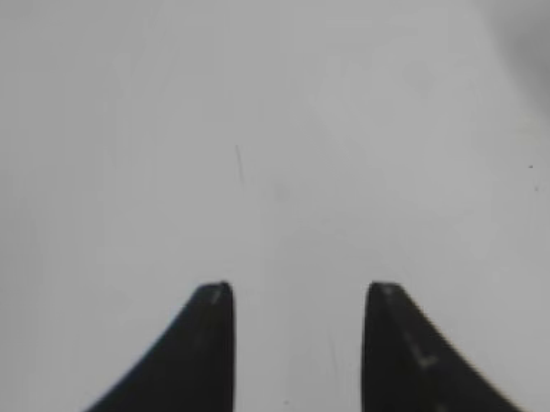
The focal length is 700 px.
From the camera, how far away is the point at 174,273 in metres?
0.425

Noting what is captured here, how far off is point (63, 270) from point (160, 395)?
14.39 inches

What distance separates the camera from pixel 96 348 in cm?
39.9

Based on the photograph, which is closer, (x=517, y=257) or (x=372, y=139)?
(x=517, y=257)

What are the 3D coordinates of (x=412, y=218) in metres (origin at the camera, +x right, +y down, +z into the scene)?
(0.085, 0.008, 0.439)

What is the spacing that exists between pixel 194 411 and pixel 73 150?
1.421 ft

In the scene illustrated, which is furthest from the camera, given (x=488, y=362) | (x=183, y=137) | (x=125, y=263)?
(x=183, y=137)

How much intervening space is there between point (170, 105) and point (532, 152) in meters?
0.255

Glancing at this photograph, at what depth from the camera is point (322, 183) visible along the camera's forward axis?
18.14 inches

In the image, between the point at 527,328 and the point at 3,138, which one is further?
the point at 3,138

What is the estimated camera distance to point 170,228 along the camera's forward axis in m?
0.445

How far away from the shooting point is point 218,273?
0.423 metres

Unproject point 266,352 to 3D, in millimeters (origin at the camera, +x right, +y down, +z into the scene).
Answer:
(-5, 78, 390)

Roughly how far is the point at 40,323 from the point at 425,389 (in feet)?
1.185

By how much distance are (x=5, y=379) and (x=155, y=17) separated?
31.9 centimetres

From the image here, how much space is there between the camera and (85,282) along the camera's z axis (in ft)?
1.397

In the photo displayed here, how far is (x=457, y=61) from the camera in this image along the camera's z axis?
1.725 feet

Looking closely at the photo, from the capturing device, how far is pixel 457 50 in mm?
533

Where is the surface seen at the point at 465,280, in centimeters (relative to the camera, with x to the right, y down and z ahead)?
(10.9, 4.2, 41.0)

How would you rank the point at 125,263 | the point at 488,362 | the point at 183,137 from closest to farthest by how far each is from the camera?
the point at 488,362 → the point at 125,263 → the point at 183,137

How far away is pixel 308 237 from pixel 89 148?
172 mm

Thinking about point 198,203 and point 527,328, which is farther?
point 198,203

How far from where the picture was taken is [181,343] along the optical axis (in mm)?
96
